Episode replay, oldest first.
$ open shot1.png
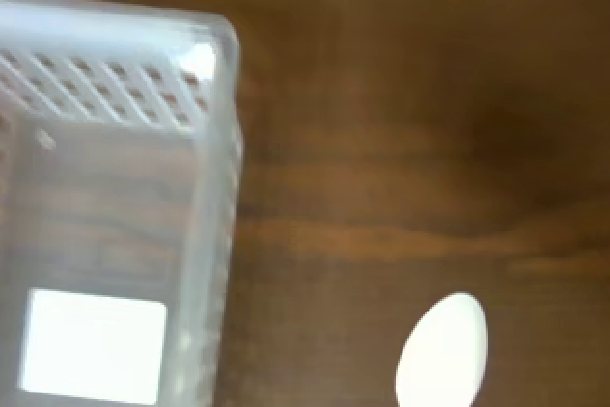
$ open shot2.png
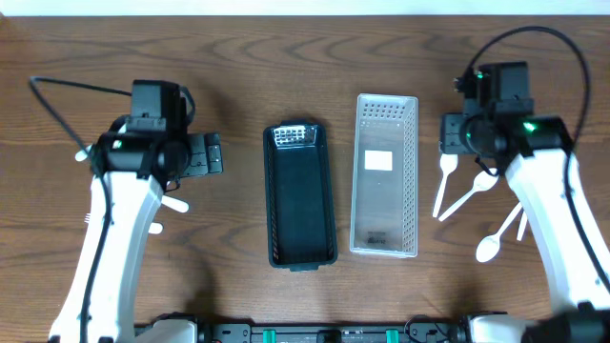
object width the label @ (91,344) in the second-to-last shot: 61 millimetres.
